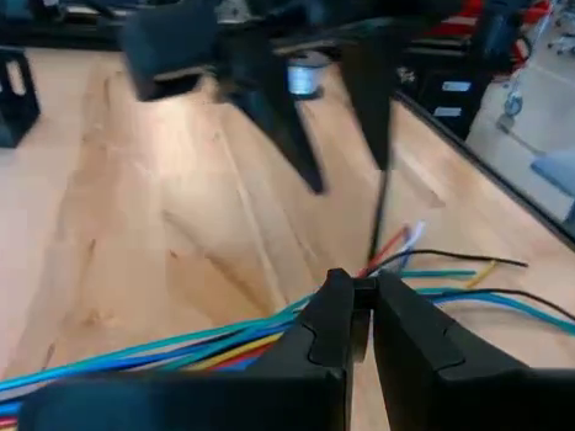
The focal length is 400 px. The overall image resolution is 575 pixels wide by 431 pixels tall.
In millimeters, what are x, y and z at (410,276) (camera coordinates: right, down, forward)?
(70, 35, 221)

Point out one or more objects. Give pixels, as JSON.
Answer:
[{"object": "cables", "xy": [115, 355]}, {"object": "ziptie", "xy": [371, 266]}]

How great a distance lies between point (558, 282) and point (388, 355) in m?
0.20

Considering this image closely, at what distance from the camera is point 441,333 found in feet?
0.22

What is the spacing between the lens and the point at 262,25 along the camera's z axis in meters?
0.20

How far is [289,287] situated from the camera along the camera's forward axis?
8.20 inches

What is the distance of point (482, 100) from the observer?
59.7cm

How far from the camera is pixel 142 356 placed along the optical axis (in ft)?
0.56

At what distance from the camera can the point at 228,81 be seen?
0.661 ft

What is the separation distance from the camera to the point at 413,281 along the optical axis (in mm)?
218

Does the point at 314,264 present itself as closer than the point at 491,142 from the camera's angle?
Yes

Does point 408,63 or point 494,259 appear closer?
point 494,259

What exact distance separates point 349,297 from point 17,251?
189 millimetres

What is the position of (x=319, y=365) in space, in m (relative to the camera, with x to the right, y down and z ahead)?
(0.005, 0.022, 0.058)

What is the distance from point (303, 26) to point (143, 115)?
179 millimetres

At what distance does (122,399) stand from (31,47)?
0.49m

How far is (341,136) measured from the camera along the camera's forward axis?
0.35 metres

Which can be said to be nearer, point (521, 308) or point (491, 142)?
point (521, 308)
